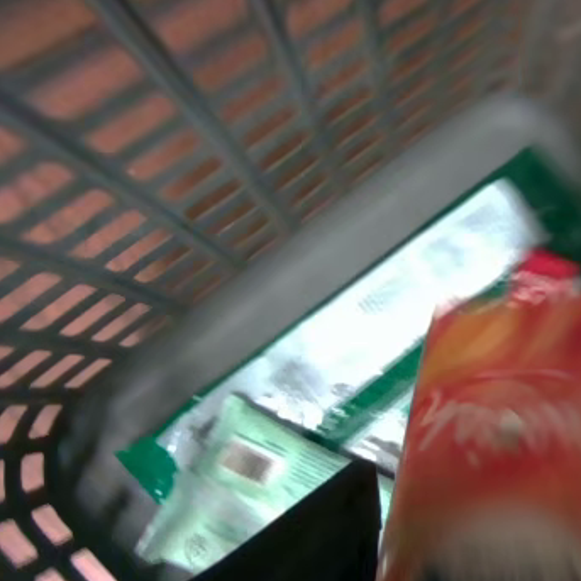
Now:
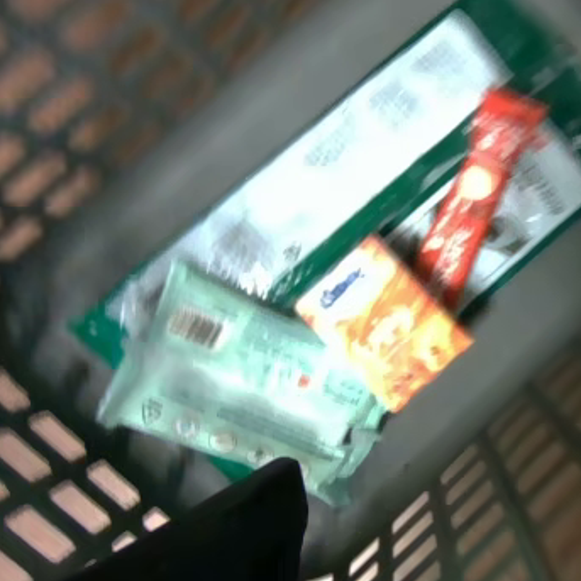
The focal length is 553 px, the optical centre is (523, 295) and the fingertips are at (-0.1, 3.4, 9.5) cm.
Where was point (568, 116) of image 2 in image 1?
out of view
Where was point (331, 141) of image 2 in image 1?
[386, 287]
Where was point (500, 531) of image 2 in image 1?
out of view
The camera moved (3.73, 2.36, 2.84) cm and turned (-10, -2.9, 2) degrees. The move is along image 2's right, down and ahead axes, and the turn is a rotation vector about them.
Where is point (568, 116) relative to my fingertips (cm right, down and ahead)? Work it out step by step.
Match in image 1: out of view, so can't triangulate
Depth: about 31.7 cm
Right of the camera = (x - centre x) * depth / focal length = (568 - 523) * 31.7 / 553 = 2.6 cm
Down from the camera = (y - centre y) * depth / focal length = (116 - 295) * 31.7 / 553 = -10.3 cm
From the fingertips = (right, down, depth) - fingertips = (2.6, -10.3, 31.7) - (-0.1, 3.4, 9.5) = (2.7, -13.7, 22.2) cm
Between the fingers? no
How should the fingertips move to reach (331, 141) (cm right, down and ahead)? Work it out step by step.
Match in image 1: (386, 287)
Lens distortion: small
With the camera's turn undone = (386, 287) rotated by (10, 2.9, -2) degrees = (411, 194)
Parallax in x = 411 - 331 = 80 px
Pixels from centre = 411 - 523 = -112 px
Depth = (focal length * move right - pixels from centre * move ahead) / parallax = (553 * 3.73 - (-112) * 2.84) / 80 = (2062.69 - (-318.08)) / 80 = 2380.77 / 80 = 29.8 cm
Right of the camera = (x - centre x) * depth / focal length = (331 - 523) * 29.8 / 553 = -10.3 cm
Down from the camera = (y - centre y) * depth / focal length = (141 - 295) * 29.8 / 553 = -8.3 cm
From the fingertips = (right, down, depth) - fingertips = (-10.3, -8.3, 29.8) - (-0.1, 3.4, 9.5) = (-10.2, -11.7, 20.3) cm
Between the fingers? no
